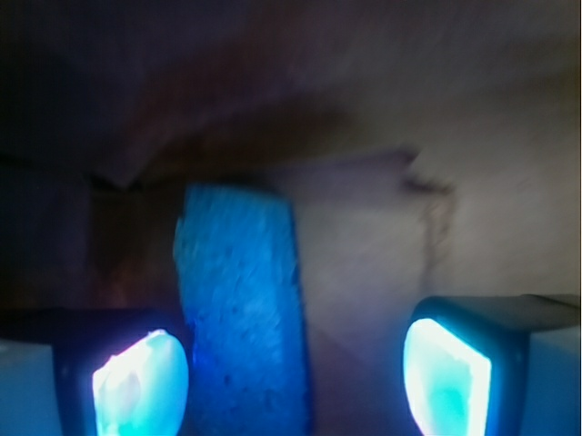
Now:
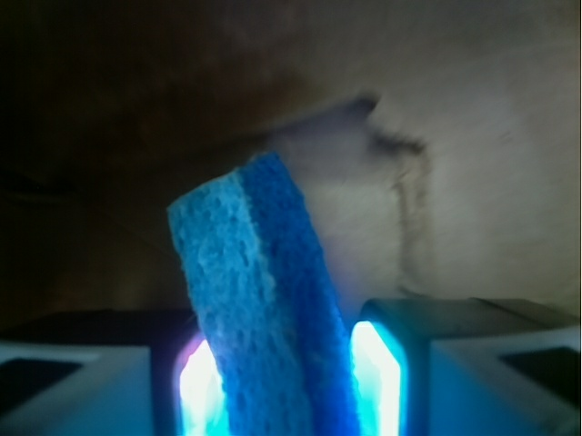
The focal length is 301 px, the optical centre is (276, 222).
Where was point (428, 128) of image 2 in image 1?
[457, 170]
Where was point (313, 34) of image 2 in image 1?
[364, 80]
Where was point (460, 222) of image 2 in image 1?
[476, 255]
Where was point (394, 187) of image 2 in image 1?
[422, 220]
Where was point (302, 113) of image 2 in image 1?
[347, 148]
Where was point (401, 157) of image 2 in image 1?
[431, 196]
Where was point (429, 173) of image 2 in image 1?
[454, 209]
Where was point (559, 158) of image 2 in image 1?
[569, 206]
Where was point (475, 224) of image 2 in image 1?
[488, 257]
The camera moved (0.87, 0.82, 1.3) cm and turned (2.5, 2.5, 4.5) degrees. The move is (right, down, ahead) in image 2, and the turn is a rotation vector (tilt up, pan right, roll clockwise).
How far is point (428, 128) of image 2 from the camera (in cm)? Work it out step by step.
Same point in image 1: (457, 170)
Lens distortion: small
Without the rotation = (457, 170) rotated by (-2.5, -2.5, -4.5) degrees = (434, 171)
Disparity in y = 171 - 128 = 43 px
Pixels from centre = 171 - 222 = -51 px
Depth = (focal length * move down - pixels from centre * move ahead) / disparity = (301 * 0.82 - (-51) * 1.3) / 43 = (246.82 - (-66.3)) / 43 = 313.12 / 43 = 7.3 cm
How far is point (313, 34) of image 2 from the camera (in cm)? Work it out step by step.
Same point in image 1: (364, 80)
Lens distortion: small
Without the rotation = (364, 80) rotated by (-2.5, -2.5, -4.5) degrees = (338, 91)
Disparity in y = 91 - 34 = 57 px
Pixels from centre = 91 - 222 = -131 px
Depth = (focal length * move down - pixels from centre * move ahead) / disparity = (301 * 0.82 - (-131) * 1.3) / 57 = (246.82 - (-170.3)) / 57 = 417.12 / 57 = 7.3 cm
